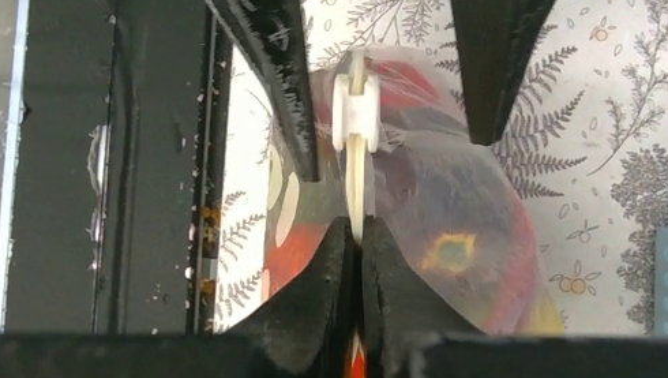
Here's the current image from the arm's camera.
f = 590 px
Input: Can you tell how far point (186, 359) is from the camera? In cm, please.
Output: 3.4 centimetres
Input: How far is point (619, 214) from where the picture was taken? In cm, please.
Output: 37.0 centimetres
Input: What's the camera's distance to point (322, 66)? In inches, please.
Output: 15.2 inches
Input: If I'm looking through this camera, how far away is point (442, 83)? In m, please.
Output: 0.380 metres
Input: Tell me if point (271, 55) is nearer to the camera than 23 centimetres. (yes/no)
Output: Yes
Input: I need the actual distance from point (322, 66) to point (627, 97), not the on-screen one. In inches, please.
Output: 7.9 inches
